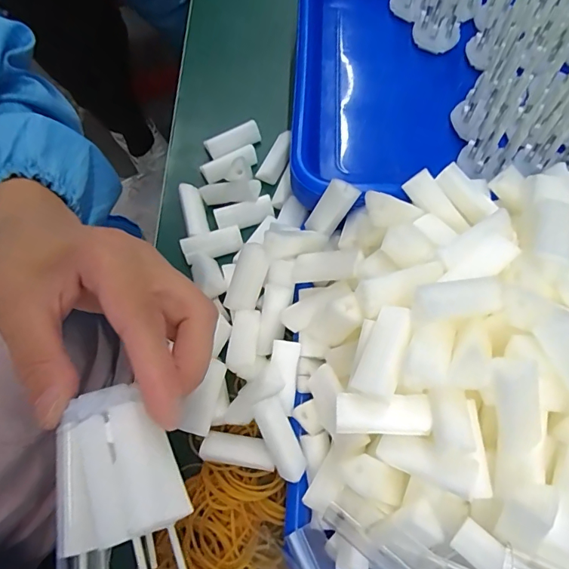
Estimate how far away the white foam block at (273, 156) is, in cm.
36.4
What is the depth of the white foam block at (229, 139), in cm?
36.7
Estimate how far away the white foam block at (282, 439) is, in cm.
26.1
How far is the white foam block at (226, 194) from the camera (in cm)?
34.1
